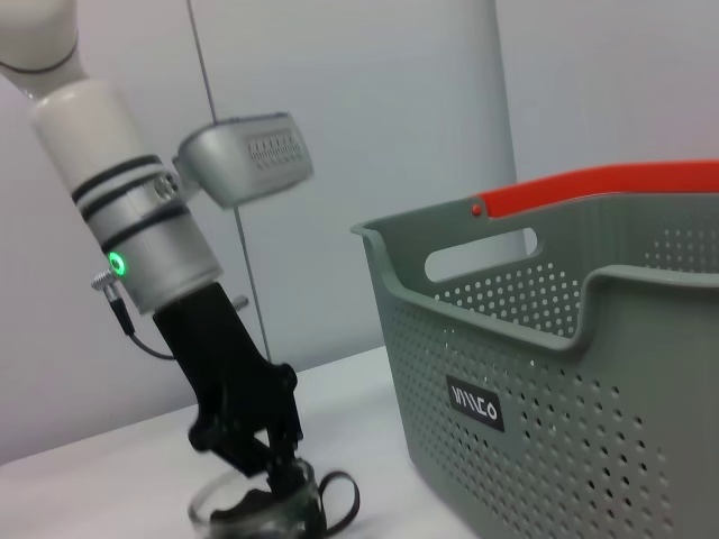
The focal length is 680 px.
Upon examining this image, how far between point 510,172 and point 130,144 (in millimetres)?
590

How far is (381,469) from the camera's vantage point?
552 mm

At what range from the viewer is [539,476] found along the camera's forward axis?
343mm

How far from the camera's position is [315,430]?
0.649 meters

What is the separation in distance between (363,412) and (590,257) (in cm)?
25.9

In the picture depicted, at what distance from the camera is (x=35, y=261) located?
2.461 ft

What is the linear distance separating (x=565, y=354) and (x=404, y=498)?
10.06 inches

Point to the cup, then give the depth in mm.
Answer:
[271,509], 439 mm

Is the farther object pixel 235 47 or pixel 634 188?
pixel 235 47

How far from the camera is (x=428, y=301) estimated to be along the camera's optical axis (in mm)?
405

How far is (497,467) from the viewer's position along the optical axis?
0.384m

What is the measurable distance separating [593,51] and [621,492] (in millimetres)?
510

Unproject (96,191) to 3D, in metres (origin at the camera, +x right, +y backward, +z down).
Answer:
(-0.164, -0.416, -0.049)

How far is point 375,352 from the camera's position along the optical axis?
0.834m

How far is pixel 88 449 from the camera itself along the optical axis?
712 mm

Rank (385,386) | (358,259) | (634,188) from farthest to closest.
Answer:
(358,259)
(385,386)
(634,188)

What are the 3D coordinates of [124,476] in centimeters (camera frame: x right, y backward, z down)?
(-22.3, -63.4, 18.9)

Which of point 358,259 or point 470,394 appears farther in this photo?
point 358,259
